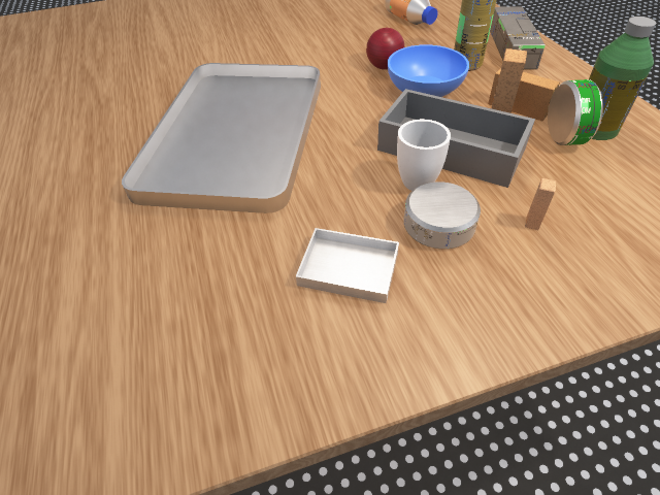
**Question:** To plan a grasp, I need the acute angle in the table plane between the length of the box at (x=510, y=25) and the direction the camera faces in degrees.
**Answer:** 5°.

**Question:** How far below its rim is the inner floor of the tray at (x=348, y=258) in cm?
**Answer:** 1.4 centimetres.

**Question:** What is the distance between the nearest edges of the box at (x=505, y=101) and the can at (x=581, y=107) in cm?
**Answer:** 4.8 centimetres.

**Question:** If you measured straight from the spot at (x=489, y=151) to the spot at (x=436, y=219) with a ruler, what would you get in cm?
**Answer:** 13.3 centimetres.

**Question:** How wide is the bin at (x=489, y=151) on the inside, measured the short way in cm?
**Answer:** 8.1 centimetres.

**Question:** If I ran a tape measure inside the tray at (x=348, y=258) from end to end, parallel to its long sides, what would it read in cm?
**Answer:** 9.4 centimetres.

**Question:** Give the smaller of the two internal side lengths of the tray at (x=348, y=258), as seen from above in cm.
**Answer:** 7.0 centimetres.

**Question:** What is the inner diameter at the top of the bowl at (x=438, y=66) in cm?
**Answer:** 12.1 centimetres.

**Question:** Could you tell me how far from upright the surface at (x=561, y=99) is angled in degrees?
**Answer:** 0°.

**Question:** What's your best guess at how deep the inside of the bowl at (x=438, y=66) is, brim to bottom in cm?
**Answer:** 4.1 centimetres.

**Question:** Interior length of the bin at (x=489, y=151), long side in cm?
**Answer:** 17.3 centimetres.

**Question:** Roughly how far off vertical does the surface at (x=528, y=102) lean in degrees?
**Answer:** 0°.

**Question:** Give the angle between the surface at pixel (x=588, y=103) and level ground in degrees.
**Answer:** 42°.

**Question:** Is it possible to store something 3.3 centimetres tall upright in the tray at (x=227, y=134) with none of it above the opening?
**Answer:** No.

